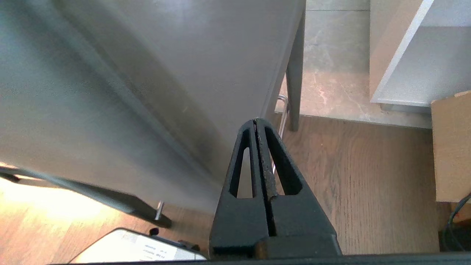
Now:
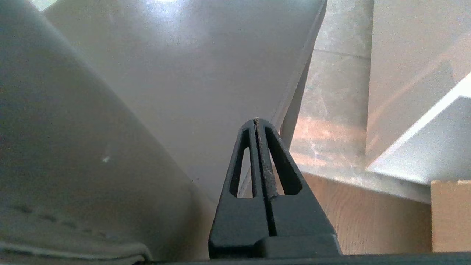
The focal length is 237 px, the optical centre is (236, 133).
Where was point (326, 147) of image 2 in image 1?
[335, 93]
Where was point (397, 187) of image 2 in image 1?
[403, 118]
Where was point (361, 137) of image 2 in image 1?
[367, 79]
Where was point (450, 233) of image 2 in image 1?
[448, 138]
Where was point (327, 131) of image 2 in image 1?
[334, 80]
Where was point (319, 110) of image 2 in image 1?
[325, 63]
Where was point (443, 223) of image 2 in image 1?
[441, 131]
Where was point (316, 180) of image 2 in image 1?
[327, 121]
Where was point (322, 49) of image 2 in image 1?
[324, 9]
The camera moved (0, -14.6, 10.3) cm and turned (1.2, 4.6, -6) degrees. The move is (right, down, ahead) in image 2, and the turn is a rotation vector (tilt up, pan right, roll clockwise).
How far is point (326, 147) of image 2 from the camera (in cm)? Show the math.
Same point in image 1: (335, 93)
Lens distortion: small
Without the rotation = (335, 93) rotated by (-1.2, -4.6, 6) degrees = (316, 108)
Disparity in y = 108 - 147 = -39 px
Pixels from centre = 108 - 133 = -25 px
Depth = (focal length · move down - pixels from centre · move ahead) / disparity = (237 · (-14.6) - (-25) · 10.3) / (-39) = (-3460.2 - (-257.5)) / (-39) = -3202.7 / (-39) = 82.1 cm
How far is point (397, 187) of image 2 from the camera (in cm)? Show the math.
Same point in image 1: (403, 118)
Lens distortion: small
Without the rotation = (403, 118) rotated by (-1.2, -4.6, 6) degrees = (376, 139)
Disparity in y = 139 - 187 = -48 px
Pixels from centre = 139 - 133 = 6 px
Depth = (focal length · move down - pixels from centre · move ahead) / disparity = (237 · (-14.6) - 6 · 10.3) / (-48) = (-3460.2 - 61.8) / (-48) = -3522 / (-48) = 73.4 cm
